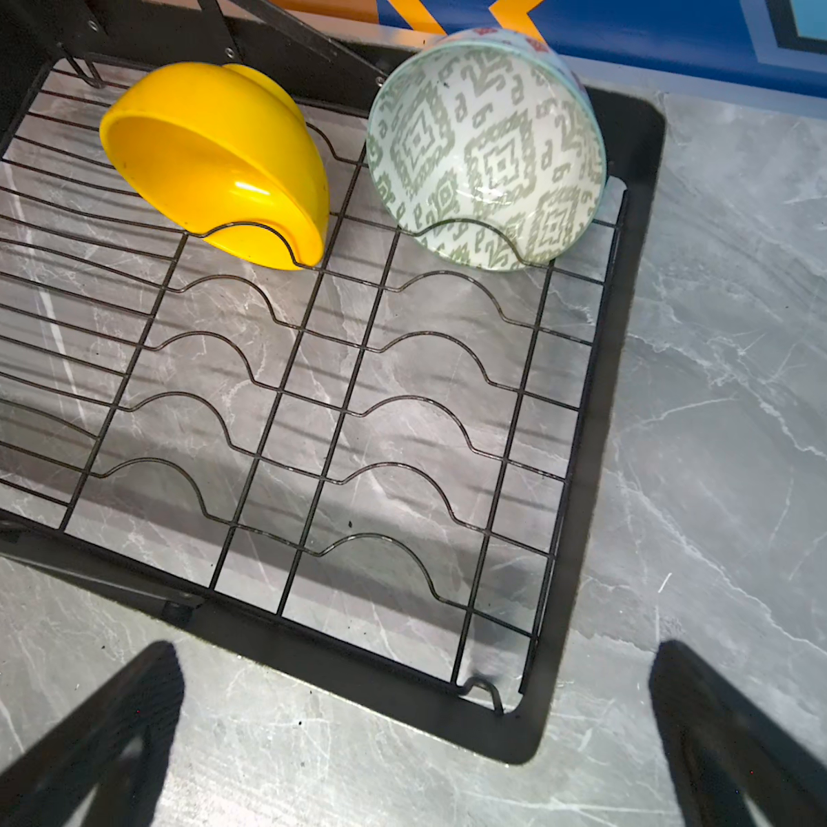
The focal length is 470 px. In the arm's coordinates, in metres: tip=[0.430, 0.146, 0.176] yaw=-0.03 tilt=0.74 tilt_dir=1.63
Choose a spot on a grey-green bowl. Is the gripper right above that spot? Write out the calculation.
Grey-green bowl: pixel (493, 150)
Where the gripper would land: (441, 584)
Error right in the picture ≈ 0.034 m
Error up in the picture ≈ 0.223 m
Picture right, in the arm's axes = (cos(yaw), sin(yaw)) = (cos(-0.03), sin(-0.03)) = (1.000, -0.030)
Picture up, in the arm's axes = (-sin(yaw), cos(yaw)) = (0.030, 1.000)
Move = error right × picture right + error up × picture up = 0.034 × (1.000, -0.030) + 0.223 × (0.030, 1.000) = (0.041, 0.222) m
Target = tip + move = (0.430, 0.146) + (0.041, 0.222) = (0.471, 0.368) m
Length of the move = √(0.041² + 0.222²) = 0.226 m
Lined up (within 0.02 m)? 0.226 ≥ 0.02, so no
